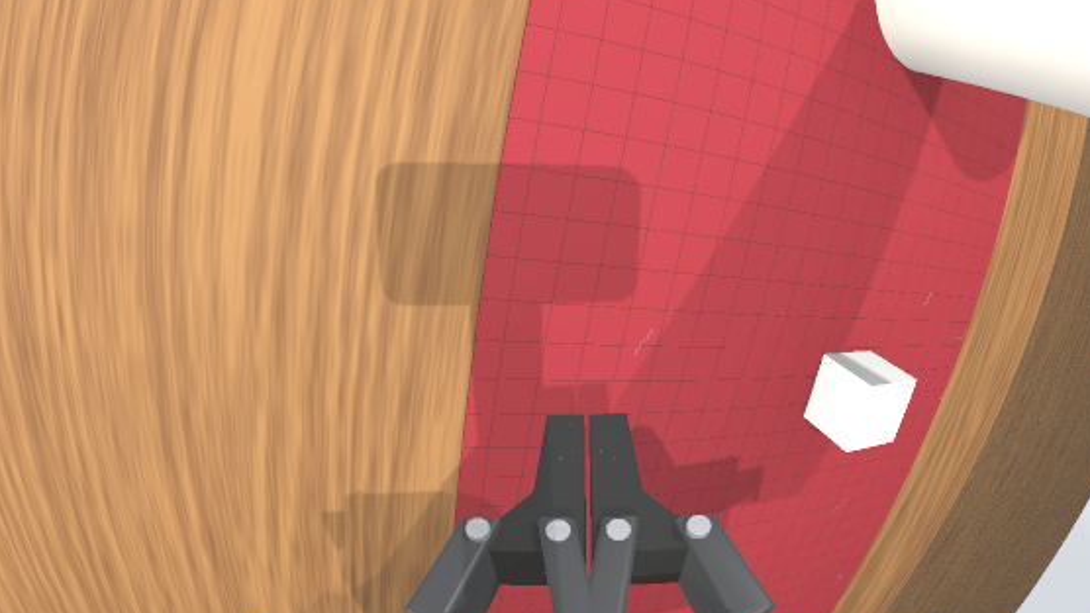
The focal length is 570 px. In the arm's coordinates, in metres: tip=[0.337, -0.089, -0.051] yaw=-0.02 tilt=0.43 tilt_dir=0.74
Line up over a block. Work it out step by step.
Block: pixel (859, 400)
Spot straight below the gripper: (553, 378)
Offset right in the image ≈ 0.096 m
Offset up in the image ≈ -0.019 m
Image right, in the arm's axes = (cos(yaw), sin(yaw)) = (cos(-0.02), sin(-0.02)) = (1.000, -0.020)
Image up, in the arm's axes = (-sin(yaw), cos(yaw)) = (0.020, 1.000)
Move = offset right × image right + offset up × image up = 0.096 × (1.000, -0.020) + (-0.019) × (0.020, 1.000) = (0.096, -0.021) m
Target = tip + move = (0.337, -0.089) + (0.096, -0.021) = (0.433, -0.110) m
Length of the move = √(0.096² + (-0.021)²) = 0.098 m
Already lined up (within 0.02 m)? 0.098 ≥ 0.02, so no
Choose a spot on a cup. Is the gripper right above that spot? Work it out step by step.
Cup: pixel (1069, 6)
Spot straight below the gripper: (553, 378)
Offset right in the image ≈ 0.101 m
Offset up in the image ≈ 0.105 m
Image right, in the arm's axes = (cos(yaw), sin(yaw)) = (cos(-0.02), sin(-0.02)) = (1.000, -0.020)
Image up, in the arm's axes = (-sin(yaw), cos(yaw)) = (0.020, 1.000)
Move = offset right × image right + offset up × image up = 0.101 × (1.000, -0.020) + 0.105 × (0.020, 1.000) = (0.103, 0.103) m
Target = tip + move = (0.337, -0.089) + (0.103, 0.103) = (0.440, 0.014) m
Length of the move = √(0.103² + 0.103²) = 0.146 m
Lined up (within 0.02 m)? 0.146 ≥ 0.02, so no
